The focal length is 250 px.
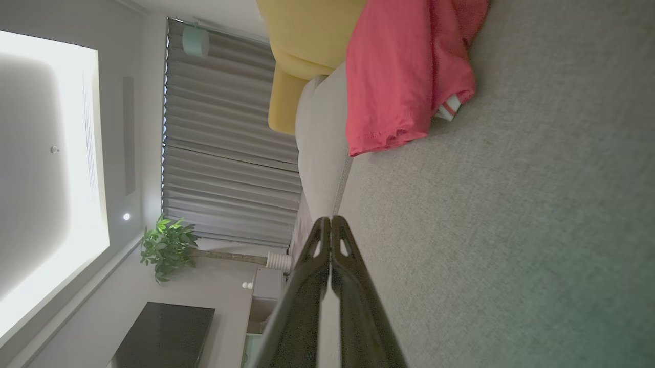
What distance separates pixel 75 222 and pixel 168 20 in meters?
2.491

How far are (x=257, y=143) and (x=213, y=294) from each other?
208.9 centimetres

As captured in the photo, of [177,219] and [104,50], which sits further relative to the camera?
[177,219]

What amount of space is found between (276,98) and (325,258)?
2.838 m

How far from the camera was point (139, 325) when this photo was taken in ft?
7.841

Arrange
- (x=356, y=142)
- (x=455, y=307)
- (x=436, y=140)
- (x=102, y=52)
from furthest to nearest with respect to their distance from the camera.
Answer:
(x=102, y=52)
(x=356, y=142)
(x=436, y=140)
(x=455, y=307)

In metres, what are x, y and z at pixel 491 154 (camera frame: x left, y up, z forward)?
(-0.092, 0.028, 0.141)

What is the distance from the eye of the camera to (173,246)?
10.402 ft

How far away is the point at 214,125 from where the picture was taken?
3.430m

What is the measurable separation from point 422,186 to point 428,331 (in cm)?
10.2

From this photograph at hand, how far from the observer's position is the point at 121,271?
9.896ft

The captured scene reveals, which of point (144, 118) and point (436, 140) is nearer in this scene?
point (436, 140)

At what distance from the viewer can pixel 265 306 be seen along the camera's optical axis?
282.9 centimetres

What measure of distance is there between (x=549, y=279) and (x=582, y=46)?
103 millimetres

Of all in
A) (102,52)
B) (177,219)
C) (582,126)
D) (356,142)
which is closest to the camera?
(582,126)

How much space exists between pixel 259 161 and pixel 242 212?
2.885ft

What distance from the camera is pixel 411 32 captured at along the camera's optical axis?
6.64 inches

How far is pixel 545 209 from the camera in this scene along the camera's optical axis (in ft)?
0.362

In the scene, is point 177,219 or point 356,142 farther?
point 177,219

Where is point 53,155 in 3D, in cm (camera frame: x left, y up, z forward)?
(232.3, 41.9, 202.2)

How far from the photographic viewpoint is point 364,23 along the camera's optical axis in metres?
0.231

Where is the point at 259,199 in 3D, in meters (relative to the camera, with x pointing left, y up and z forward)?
(1.076, 0.077, 3.940)

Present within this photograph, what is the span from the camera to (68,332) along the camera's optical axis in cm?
220.9
